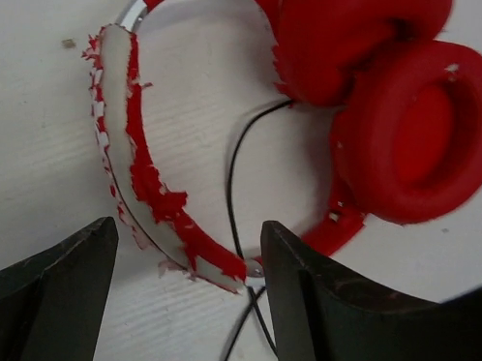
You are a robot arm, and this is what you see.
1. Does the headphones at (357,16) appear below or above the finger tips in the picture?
above
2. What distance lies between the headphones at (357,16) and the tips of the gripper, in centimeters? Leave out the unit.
12.1
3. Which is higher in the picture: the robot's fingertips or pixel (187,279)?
the robot's fingertips
